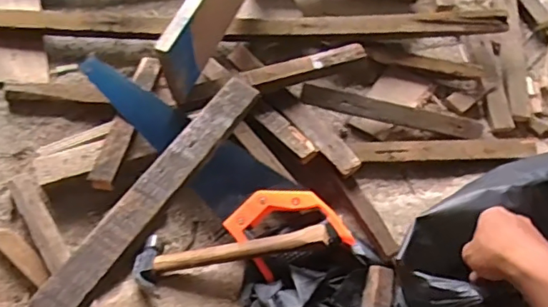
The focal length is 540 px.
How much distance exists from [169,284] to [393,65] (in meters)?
0.46

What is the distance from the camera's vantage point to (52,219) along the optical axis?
70.0 centimetres

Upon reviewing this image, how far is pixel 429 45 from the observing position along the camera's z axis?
865 mm

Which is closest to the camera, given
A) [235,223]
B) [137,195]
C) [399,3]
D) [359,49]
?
[137,195]

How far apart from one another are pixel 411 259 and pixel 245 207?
0.718 feet

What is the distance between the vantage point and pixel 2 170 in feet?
2.46

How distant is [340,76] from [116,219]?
0.49m

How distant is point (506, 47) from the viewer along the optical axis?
2.778 feet

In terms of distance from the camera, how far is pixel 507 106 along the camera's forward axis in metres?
0.80

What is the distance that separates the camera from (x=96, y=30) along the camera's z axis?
822 millimetres

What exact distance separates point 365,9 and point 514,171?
1.159ft

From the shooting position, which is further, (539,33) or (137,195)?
(539,33)

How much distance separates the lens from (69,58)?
84.4 centimetres

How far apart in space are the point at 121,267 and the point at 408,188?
409 millimetres

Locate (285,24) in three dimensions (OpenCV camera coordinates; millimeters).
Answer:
(17, -201, 832)

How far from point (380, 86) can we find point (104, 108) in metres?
0.42

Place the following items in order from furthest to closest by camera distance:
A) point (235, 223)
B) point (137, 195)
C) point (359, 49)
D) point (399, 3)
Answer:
point (399, 3) > point (359, 49) > point (235, 223) > point (137, 195)

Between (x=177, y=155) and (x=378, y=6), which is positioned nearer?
(x=177, y=155)

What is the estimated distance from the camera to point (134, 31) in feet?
2.68

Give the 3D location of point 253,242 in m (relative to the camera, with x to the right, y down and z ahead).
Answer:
(-0.025, 0.109, 0.655)

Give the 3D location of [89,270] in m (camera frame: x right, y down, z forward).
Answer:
(-0.137, 0.087, 0.397)

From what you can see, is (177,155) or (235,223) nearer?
(177,155)

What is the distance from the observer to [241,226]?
68.7cm
